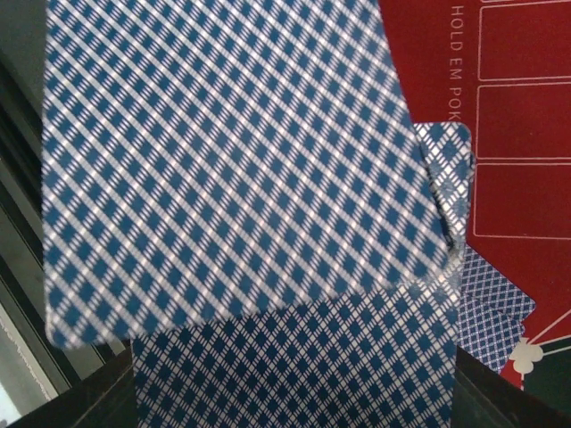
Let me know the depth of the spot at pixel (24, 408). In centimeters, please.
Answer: 22.1
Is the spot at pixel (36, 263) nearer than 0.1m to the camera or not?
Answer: no
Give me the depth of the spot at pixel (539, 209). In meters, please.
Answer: 0.162
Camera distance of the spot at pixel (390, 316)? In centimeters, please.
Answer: 6.3
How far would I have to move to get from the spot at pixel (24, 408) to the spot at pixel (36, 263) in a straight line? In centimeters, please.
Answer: 9.4
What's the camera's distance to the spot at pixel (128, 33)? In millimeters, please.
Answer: 61
